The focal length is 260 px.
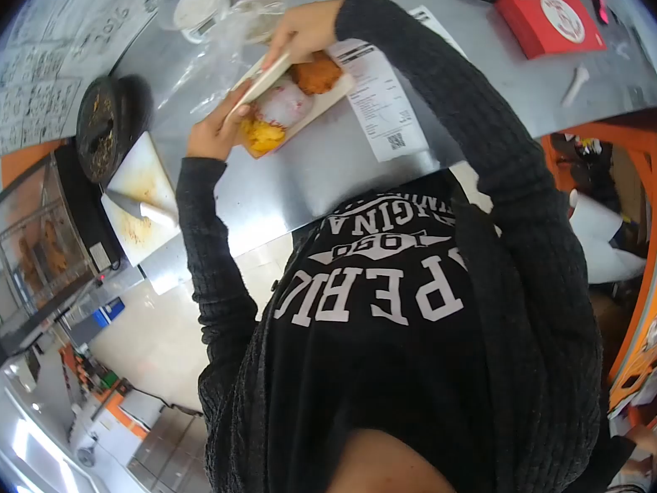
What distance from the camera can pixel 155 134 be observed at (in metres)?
0.423

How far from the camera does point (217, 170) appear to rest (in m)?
0.271

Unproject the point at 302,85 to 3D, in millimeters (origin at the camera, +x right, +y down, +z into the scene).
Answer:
(-38, -230, 315)

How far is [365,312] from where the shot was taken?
166 millimetres

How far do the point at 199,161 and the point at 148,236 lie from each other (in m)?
0.439

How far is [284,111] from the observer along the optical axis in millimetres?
319

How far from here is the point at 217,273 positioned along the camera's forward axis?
0.295 metres

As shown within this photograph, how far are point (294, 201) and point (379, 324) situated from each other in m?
0.388

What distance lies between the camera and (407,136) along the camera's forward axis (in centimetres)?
33.5

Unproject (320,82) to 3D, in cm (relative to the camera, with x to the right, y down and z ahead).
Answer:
(-1.2, -22.5, 30.1)

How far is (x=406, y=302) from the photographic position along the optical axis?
0.179m

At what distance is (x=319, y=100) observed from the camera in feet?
1.112

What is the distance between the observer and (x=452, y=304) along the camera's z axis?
0.163 metres

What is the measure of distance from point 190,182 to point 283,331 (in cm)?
19.2

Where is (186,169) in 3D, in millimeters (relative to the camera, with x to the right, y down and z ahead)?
(-164, -89, 254)
